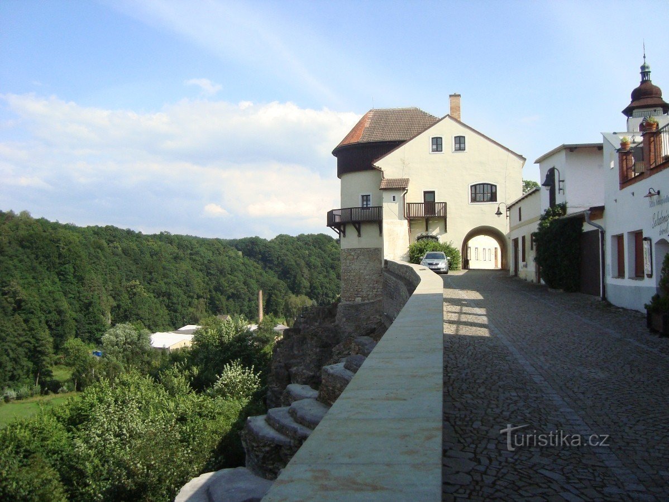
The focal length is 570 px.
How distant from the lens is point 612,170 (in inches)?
657

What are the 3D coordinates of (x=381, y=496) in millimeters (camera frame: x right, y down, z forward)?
(182, 948, 2203)

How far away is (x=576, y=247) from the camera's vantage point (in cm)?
2048

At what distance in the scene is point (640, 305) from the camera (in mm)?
14492

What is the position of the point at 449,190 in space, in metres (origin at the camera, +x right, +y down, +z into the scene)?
(7.38, -3.88, 36.66)

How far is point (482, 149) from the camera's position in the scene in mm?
36594

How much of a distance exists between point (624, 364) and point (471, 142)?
30149 mm

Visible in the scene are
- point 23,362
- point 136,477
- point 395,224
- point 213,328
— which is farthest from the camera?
point 23,362

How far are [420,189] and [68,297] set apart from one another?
198ft

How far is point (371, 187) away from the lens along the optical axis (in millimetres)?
38625

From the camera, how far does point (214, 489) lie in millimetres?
4980

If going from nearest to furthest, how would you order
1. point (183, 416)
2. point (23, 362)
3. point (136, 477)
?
point (136, 477) → point (183, 416) → point (23, 362)

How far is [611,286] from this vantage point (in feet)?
54.4

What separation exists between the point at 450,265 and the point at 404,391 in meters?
31.0

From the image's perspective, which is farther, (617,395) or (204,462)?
(204,462)

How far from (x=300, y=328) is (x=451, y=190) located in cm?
1321

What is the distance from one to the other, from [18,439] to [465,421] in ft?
70.8

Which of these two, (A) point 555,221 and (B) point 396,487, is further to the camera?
(A) point 555,221

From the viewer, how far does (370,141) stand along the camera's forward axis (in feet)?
130

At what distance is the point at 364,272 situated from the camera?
37.3m

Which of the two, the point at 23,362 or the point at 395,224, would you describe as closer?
the point at 395,224

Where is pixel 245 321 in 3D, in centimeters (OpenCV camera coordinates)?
(-787, 622, 5034)

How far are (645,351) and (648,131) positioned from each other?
268 inches
